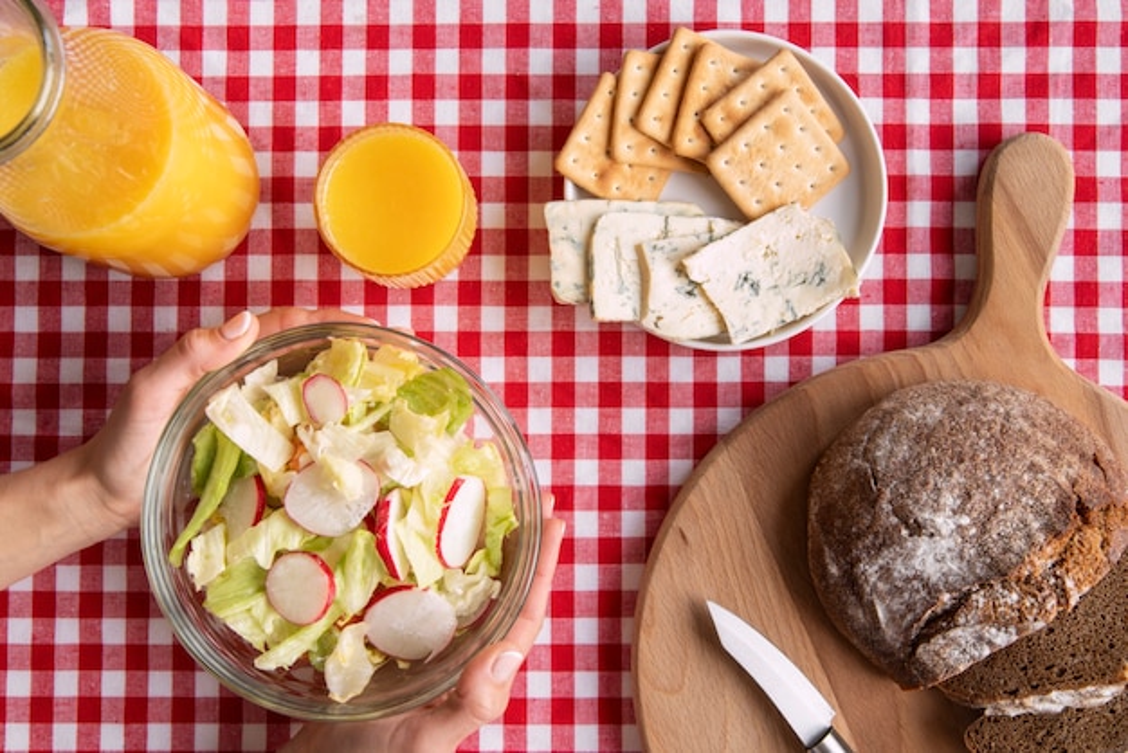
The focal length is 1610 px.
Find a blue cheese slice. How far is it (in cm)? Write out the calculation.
Pixel: (773, 271)
Edge pixels: (705, 290), (846, 253)
Span in the image = √((846 − 705)² + (290 − 253)²) = 146 px
Actual span ≈ 7.9 cm
Distance = focal length × actual span / span in the image = 1610 × 7.9 / 146 = 87.1 cm
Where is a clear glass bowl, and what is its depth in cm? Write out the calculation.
Pixel: (307, 680)
Edge pixels: (145, 561), (537, 525)
Span in the image = √((537 − 145)² + (561 − 525)²) = 394 px
Actual span ≈ 19.3 cm
Distance = focal length × actual span / span in the image = 1610 × 19.3 / 394 = 78.9 cm
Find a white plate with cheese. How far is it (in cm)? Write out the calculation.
Pixel: (838, 204)
Edge pixels: (752, 348), (824, 67)
Span in the image = √((824 − 752)² + (348 − 67)²) = 290 px
Actual span ≈ 16.0 cm
Distance = focal length × actual span / span in the image = 1610 × 16.0 / 290 = 88.8 cm
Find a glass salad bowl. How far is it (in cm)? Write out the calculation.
Pixel: (339, 521)
Edge pixels: (184, 647), (494, 395)
Span in the image = √((494 − 184)² + (647 − 395)²) = 400 px
Actual span ≈ 19.3 cm
Distance = focal length × actual span / span in the image = 1610 × 19.3 / 400 = 77.7 cm
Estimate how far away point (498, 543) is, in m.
0.790
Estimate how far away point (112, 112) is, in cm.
78.2
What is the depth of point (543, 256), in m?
0.908
